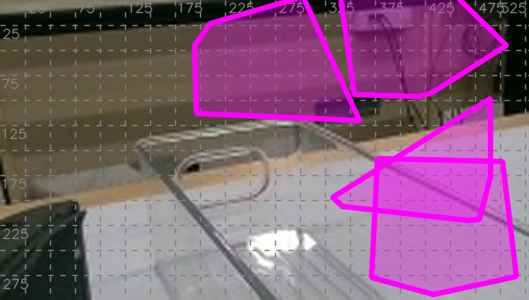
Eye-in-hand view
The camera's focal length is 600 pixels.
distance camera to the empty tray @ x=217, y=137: 0.338 m
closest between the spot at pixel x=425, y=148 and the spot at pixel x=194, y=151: The spot at pixel x=194, y=151
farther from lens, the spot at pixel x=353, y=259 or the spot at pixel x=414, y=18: The spot at pixel x=414, y=18
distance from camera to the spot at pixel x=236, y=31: 1.531 m
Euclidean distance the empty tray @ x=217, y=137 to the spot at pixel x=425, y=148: 0.253 m
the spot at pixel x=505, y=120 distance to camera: 0.679 m
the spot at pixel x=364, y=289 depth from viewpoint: 0.302 m
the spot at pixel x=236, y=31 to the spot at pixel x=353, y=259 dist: 1.268 m
